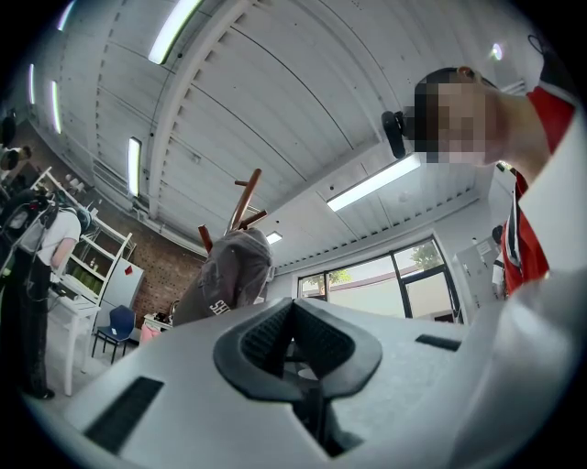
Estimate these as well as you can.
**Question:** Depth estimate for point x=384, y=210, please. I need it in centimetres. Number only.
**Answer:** 217.8

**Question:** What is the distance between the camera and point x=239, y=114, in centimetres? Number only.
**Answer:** 119.0

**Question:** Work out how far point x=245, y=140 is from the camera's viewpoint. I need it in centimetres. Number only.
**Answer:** 144.3

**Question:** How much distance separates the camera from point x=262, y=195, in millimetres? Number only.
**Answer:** 2126

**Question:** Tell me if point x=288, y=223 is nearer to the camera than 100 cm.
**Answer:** No.

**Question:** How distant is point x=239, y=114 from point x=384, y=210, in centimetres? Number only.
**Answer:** 258.2

